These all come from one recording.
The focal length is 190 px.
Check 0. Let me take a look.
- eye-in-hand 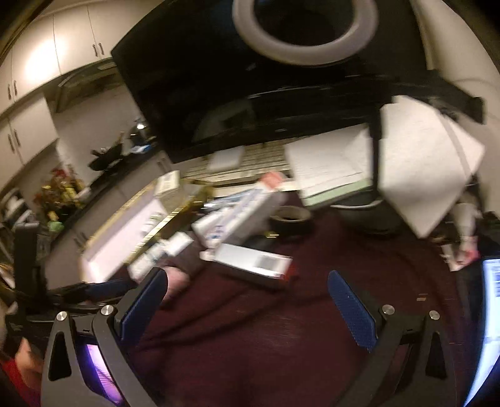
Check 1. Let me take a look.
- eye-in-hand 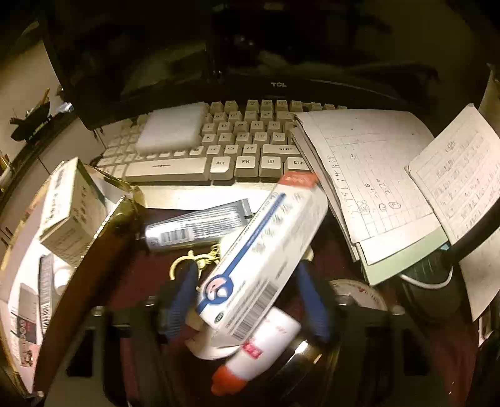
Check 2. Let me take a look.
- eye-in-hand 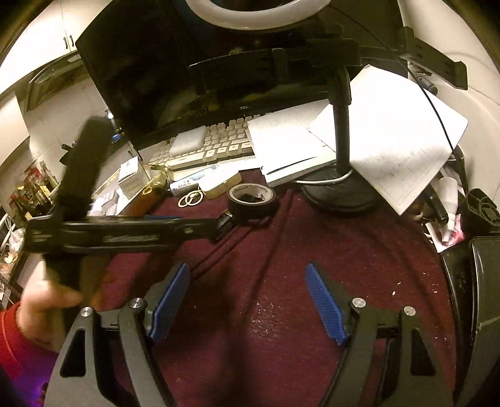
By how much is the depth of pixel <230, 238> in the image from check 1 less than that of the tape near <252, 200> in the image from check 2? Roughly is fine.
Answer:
9cm
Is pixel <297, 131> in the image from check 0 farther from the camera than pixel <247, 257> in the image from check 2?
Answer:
yes
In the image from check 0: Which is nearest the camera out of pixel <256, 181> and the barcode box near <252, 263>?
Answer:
the barcode box near <252, 263>
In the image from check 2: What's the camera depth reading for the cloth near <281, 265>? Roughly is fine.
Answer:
around 17cm
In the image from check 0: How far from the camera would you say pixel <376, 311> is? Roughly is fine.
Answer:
around 6cm
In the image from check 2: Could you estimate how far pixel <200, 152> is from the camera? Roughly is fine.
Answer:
around 35cm
